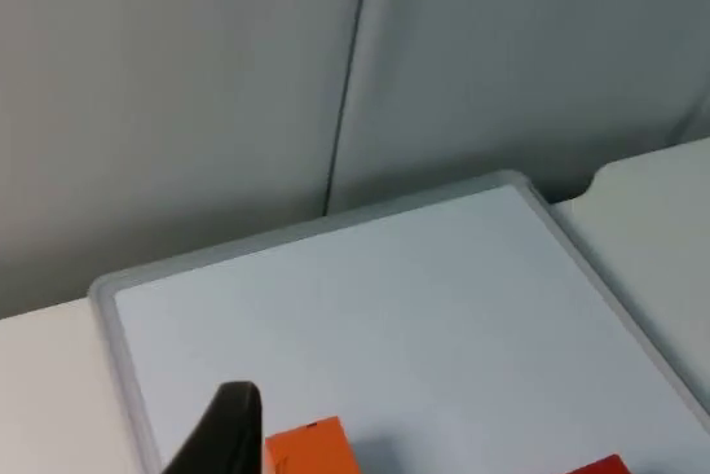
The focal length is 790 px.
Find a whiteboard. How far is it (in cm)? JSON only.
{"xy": [439, 319], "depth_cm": 61.3}
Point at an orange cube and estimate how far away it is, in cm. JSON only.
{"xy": [309, 460], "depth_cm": 47.1}
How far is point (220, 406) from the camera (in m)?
0.104
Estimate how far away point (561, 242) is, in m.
0.675
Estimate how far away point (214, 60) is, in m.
0.534
